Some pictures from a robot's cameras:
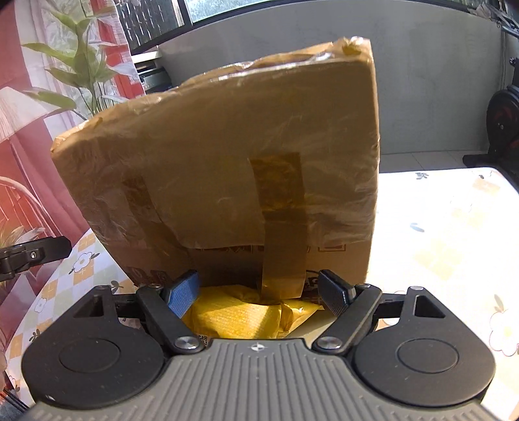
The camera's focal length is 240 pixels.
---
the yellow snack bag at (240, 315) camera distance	5.8 inches
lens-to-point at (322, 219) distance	5.9 inches
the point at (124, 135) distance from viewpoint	5.2 inches
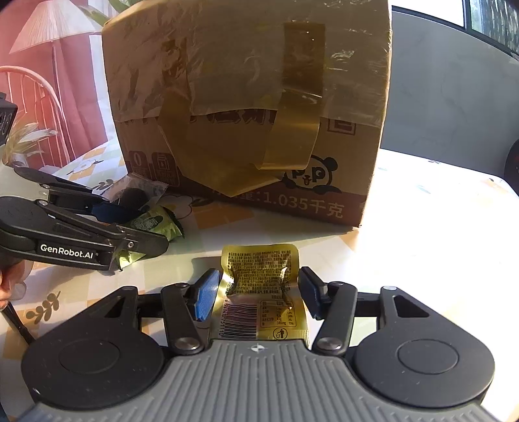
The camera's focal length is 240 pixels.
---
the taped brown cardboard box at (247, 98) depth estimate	6.6 inches
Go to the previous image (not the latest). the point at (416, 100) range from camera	42.6 inches
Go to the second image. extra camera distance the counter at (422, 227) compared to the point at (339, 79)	2.5 inches
